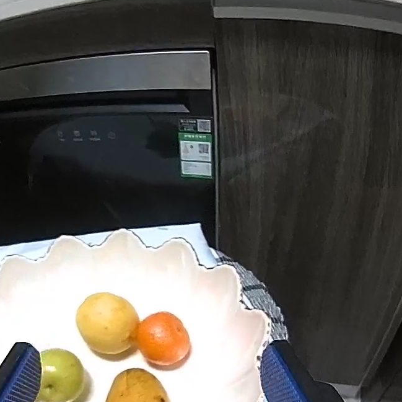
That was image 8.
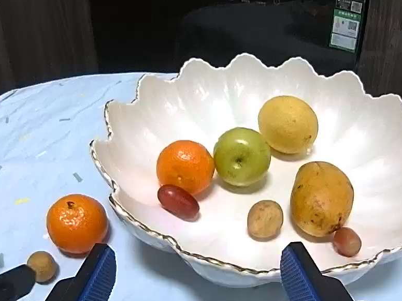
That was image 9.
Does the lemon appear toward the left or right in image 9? right
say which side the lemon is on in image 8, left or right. left
